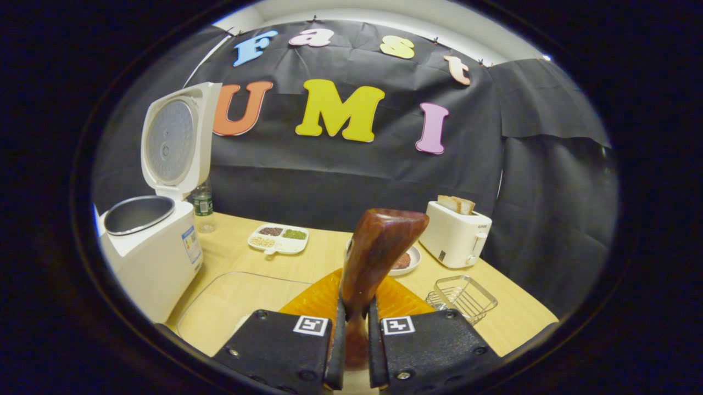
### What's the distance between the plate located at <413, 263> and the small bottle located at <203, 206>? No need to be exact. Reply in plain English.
Approximately 602 mm.

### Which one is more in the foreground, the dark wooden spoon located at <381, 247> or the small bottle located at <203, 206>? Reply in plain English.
That would be the dark wooden spoon.

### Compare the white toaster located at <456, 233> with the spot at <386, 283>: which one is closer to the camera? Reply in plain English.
The spot at <386, 283> is closest.

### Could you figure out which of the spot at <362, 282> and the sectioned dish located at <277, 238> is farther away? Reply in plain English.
The sectioned dish located at <277, 238> is further.

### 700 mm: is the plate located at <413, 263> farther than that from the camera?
Nope

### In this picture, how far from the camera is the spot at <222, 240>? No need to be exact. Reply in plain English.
Somewhere near 383 mm.

